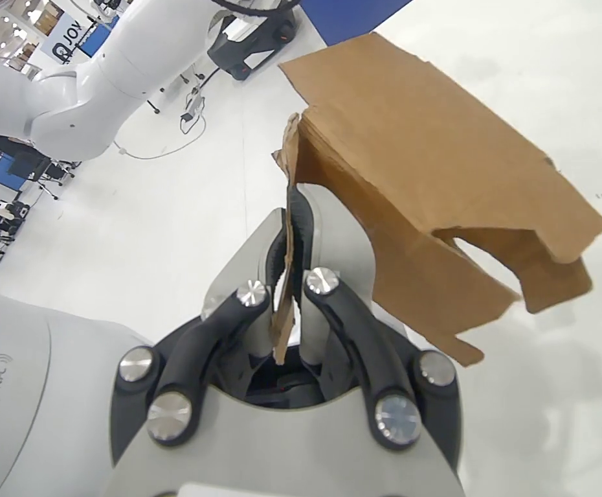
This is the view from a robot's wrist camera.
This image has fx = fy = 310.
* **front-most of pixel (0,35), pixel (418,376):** Pixel (418,376).
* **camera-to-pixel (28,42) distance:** 379.1cm.
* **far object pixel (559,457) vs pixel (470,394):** Pixel (470,394).
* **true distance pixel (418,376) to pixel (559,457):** 25.6cm.
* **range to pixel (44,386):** 26.7cm.
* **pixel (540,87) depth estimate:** 33.8cm.
